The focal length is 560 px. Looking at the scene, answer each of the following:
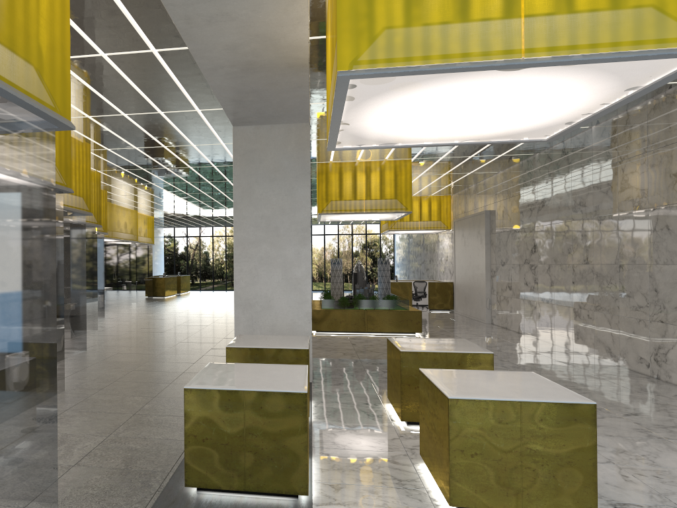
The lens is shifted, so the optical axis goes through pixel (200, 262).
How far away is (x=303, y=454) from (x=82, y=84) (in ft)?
26.5

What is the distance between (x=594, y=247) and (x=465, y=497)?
12.0 meters

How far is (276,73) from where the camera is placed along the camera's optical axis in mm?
8657

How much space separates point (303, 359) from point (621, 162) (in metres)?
10.1

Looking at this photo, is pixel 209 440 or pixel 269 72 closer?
pixel 209 440

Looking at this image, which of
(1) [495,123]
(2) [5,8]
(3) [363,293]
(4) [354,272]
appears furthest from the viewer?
(4) [354,272]

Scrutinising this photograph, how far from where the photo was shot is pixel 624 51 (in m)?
4.63

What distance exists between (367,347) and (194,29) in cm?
1188

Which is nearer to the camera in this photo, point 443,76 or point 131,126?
point 443,76

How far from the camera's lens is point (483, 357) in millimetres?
8163

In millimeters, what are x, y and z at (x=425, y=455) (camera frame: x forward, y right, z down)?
(6584, 2606, 2249)

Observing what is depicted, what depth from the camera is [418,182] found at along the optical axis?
24.0 metres

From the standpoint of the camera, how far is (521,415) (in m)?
5.32

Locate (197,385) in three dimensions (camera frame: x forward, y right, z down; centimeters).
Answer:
(602, -5, 131)

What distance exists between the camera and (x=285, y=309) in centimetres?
1174

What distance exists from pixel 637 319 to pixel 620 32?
10.5m

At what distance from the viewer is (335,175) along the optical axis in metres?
19.2

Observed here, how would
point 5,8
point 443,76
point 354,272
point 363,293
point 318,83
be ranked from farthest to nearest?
point 354,272 → point 363,293 → point 318,83 → point 443,76 → point 5,8

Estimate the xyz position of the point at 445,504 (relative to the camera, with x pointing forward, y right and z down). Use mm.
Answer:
(5717, 2468, 2448)

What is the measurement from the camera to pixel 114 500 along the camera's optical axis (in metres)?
5.85

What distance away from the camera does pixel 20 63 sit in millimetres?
4865

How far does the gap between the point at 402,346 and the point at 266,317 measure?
3.52m

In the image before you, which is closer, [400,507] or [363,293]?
[400,507]
